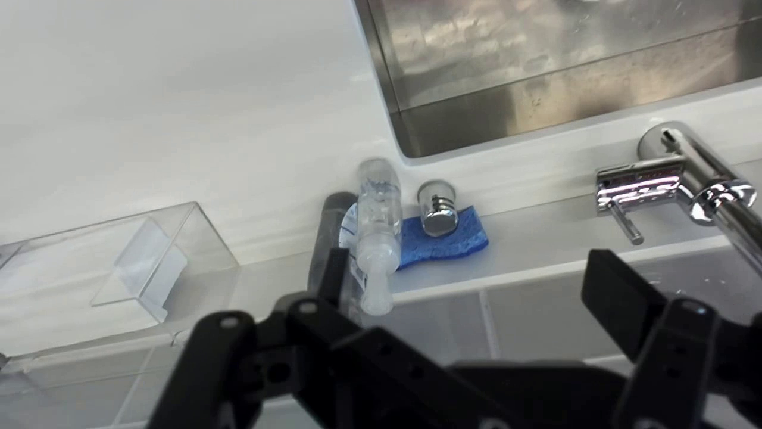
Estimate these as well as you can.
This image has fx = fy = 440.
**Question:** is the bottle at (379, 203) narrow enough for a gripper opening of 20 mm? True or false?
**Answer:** False.

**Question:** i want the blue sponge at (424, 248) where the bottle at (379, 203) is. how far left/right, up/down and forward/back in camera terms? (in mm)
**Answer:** 50 mm left / 49 mm up / 34 mm back.

